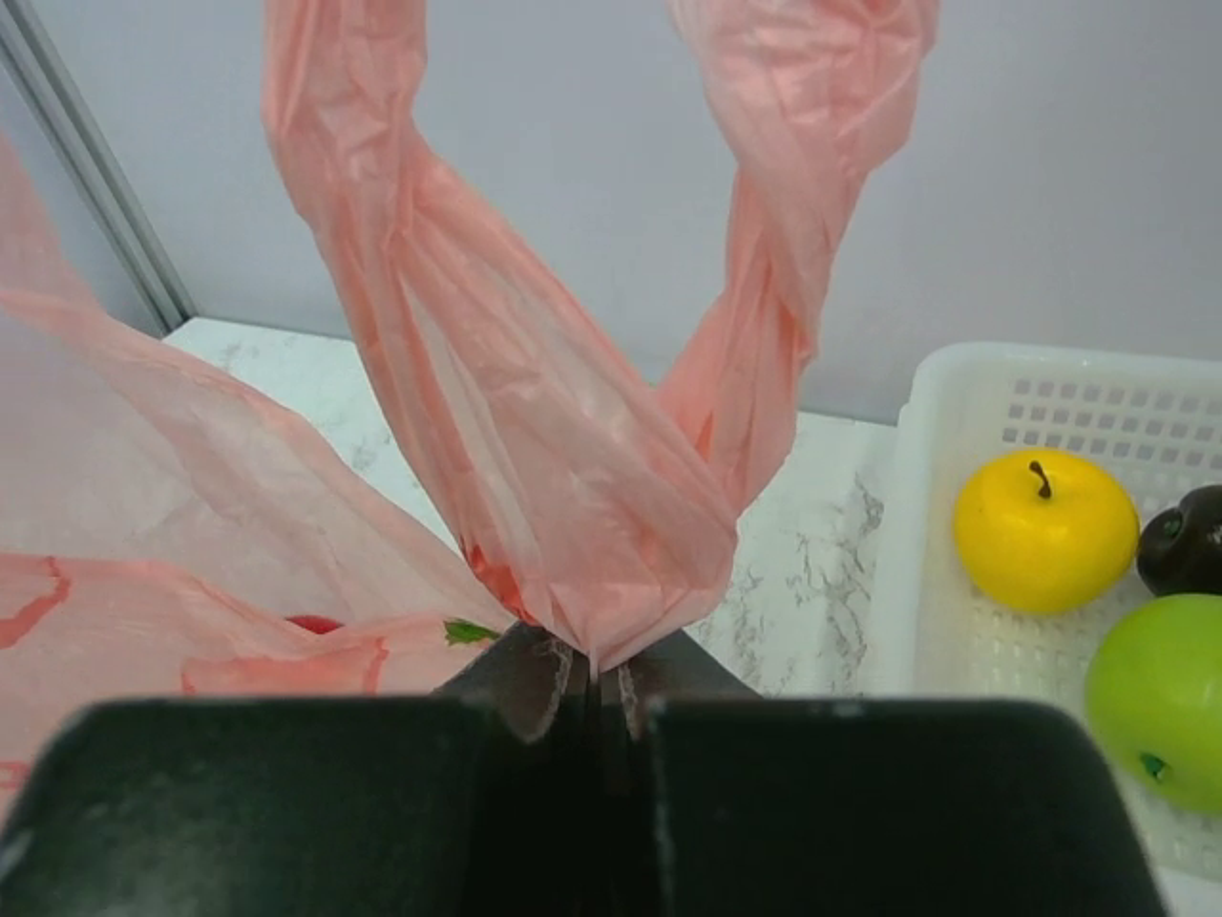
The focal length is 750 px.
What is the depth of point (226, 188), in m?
0.627
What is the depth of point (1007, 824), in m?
0.030
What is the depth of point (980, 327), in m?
0.460
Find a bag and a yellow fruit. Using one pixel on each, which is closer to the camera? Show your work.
Bag: at (180, 516), depth ≈ 19.7 cm
Yellow fruit: at (1045, 524), depth ≈ 33.8 cm
Comparison: 19.7 < 33.8
Closer: bag
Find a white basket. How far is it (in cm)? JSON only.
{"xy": [1142, 415], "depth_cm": 36.9}
